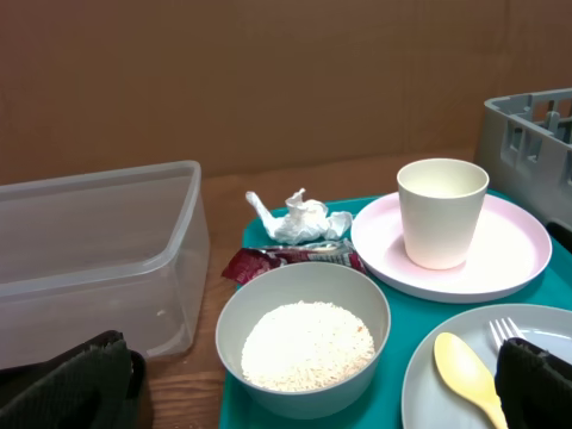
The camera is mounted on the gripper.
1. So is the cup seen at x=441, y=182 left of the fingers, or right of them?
Right.
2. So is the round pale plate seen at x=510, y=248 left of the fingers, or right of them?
Right.
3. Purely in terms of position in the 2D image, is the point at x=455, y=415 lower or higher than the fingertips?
Lower.
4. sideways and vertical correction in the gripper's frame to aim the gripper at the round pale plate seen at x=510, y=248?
Right 0.190 m, down 0.121 m.
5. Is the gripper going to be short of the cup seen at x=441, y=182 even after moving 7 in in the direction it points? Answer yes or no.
Yes.
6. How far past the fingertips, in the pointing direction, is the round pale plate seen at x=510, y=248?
0.252 m.
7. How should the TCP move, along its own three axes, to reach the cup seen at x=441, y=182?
Right 0.118 m, down 0.059 m, forward 0.267 m.
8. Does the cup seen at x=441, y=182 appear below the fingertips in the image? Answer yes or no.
No.
